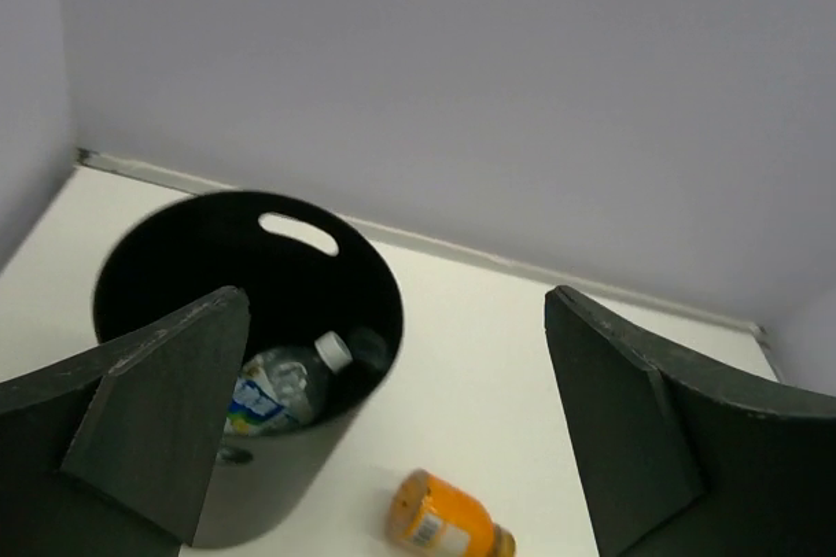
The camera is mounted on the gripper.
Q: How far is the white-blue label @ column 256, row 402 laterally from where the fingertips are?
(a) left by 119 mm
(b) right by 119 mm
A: a
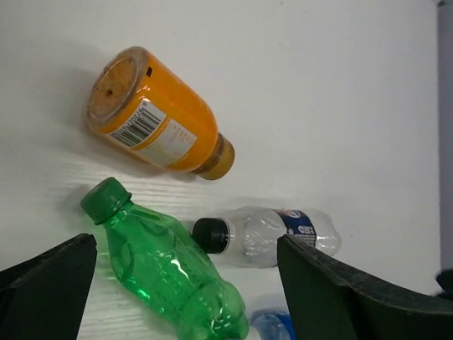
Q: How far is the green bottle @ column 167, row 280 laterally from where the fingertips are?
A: left by 16 mm
